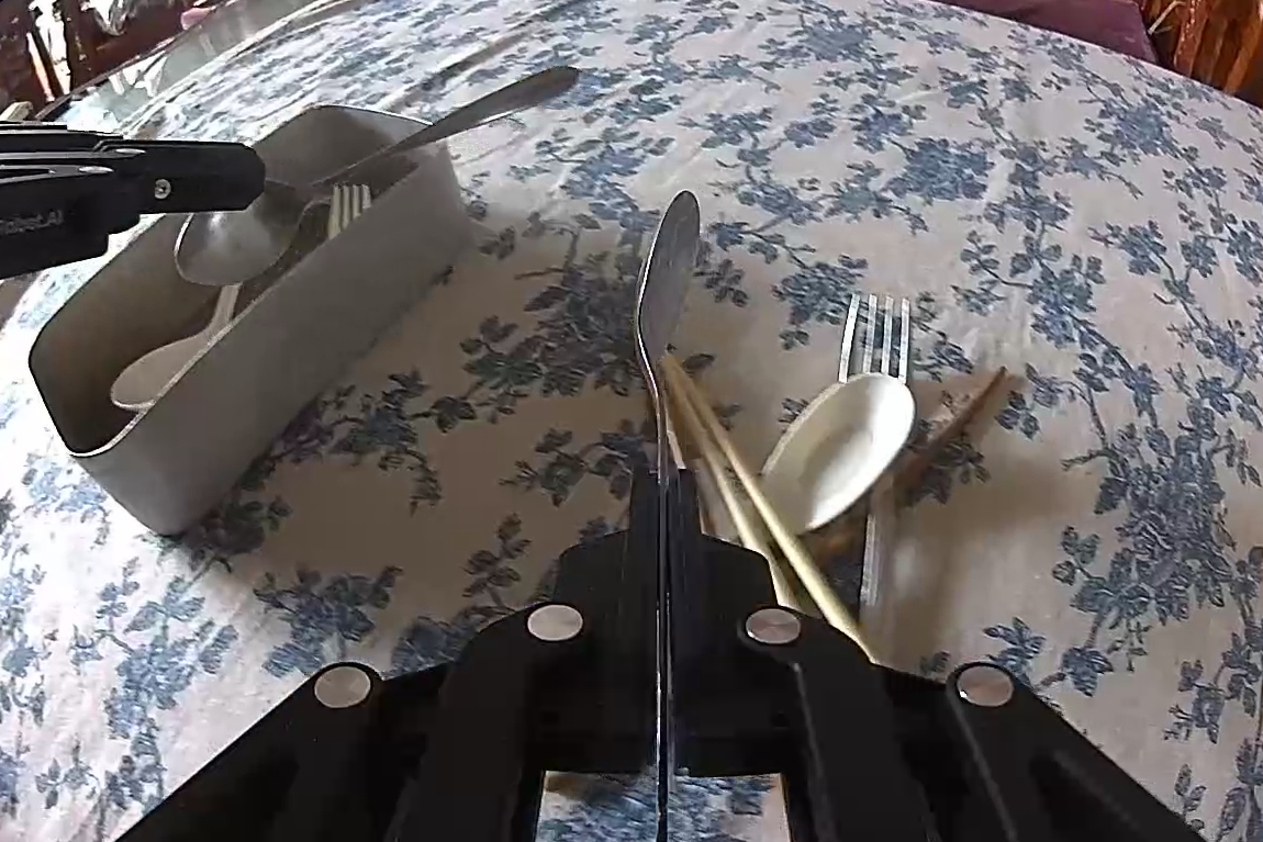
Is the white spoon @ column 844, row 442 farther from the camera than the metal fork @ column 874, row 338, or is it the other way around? The metal fork.
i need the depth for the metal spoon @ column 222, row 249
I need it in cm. 18 centimetres or so.
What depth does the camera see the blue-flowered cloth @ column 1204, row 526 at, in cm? Close to 18 centimetres.
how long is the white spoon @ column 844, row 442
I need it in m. It's about 0.06 metres long.
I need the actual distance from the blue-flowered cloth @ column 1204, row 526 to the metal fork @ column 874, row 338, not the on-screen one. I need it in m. Somewhere around 0.15 metres.
